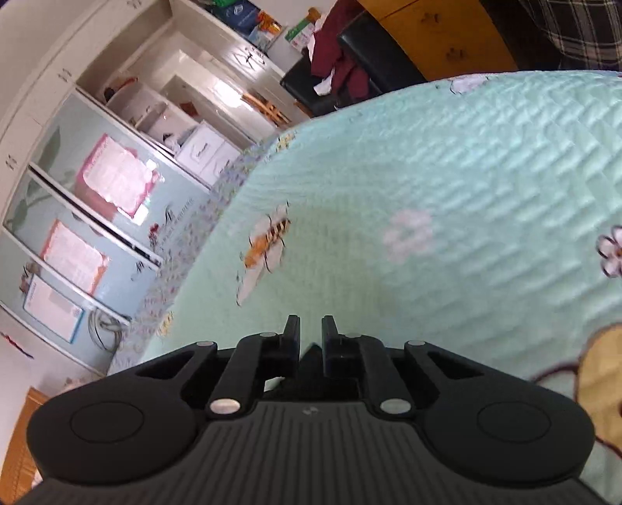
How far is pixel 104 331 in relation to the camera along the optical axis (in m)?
2.027

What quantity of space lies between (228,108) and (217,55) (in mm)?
658

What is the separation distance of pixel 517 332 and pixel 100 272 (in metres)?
2.625

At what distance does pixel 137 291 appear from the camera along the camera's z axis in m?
2.130

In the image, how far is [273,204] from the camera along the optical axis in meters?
0.495

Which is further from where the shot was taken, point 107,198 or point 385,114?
point 107,198

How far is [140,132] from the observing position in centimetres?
183.2

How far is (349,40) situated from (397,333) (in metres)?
1.024

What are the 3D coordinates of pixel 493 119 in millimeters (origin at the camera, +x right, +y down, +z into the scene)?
(148, -110, 185)

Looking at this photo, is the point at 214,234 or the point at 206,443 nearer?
the point at 206,443

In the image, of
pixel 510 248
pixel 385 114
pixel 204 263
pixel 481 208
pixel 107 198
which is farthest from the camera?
pixel 107 198

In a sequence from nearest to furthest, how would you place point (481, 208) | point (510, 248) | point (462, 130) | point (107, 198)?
1. point (510, 248)
2. point (481, 208)
3. point (462, 130)
4. point (107, 198)

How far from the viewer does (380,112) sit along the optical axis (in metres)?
0.358

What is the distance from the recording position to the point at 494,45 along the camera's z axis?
1.885ft

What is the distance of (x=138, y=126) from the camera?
1.892 m

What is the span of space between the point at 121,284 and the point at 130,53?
7.251ft

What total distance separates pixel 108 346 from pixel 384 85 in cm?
282.3

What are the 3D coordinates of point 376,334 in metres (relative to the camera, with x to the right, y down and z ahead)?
(0.043, 0.054, 0.185)

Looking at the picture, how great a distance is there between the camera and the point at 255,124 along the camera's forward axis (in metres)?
3.211

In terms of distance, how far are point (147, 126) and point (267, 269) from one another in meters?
2.421

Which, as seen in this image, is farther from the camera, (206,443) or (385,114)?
(385,114)

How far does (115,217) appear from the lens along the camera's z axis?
1908 mm

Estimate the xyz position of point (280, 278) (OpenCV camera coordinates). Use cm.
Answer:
(-3.7, 2.8, 33.5)
